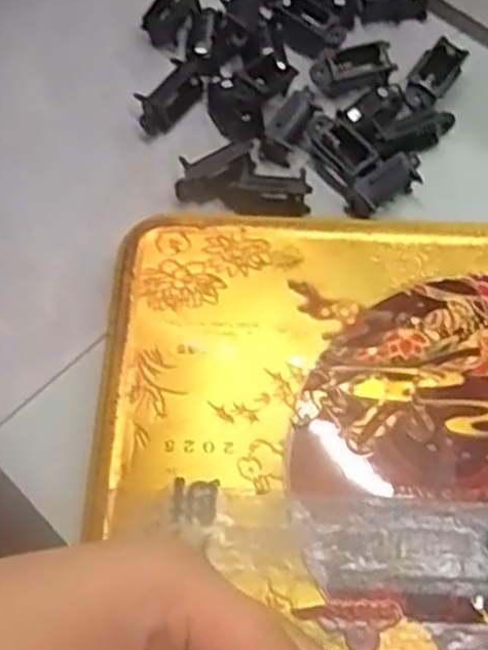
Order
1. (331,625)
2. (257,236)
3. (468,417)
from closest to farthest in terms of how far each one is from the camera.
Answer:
(331,625) < (468,417) < (257,236)

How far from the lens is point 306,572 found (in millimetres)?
260

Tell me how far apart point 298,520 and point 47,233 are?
156mm

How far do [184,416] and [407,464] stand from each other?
0.08 meters

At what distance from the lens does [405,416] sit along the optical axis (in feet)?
0.92

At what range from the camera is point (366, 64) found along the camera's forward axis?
34.8cm

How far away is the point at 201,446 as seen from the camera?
0.919 ft

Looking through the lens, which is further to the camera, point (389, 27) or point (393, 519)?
point (389, 27)

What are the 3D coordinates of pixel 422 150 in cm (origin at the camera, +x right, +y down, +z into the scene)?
(7.6, -7.4, 34.0)

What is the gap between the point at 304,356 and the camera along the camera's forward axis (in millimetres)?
291

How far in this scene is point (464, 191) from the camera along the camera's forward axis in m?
0.34

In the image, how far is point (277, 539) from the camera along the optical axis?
0.868 feet

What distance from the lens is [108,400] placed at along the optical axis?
0.29 metres

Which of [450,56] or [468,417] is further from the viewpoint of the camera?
[450,56]

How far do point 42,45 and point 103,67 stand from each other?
0.03m

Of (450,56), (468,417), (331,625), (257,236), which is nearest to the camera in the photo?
(331,625)

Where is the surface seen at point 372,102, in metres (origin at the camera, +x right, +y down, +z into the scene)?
(0.054, -0.093, 0.338)

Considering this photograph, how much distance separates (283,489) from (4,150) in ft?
0.62

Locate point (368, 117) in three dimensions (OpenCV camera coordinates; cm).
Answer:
(5.2, -8.7, 33.8)

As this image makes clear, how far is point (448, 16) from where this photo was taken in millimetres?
366

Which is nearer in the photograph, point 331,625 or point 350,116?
point 331,625

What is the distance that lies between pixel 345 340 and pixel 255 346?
0.108 ft

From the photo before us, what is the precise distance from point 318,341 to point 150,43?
6.61 inches
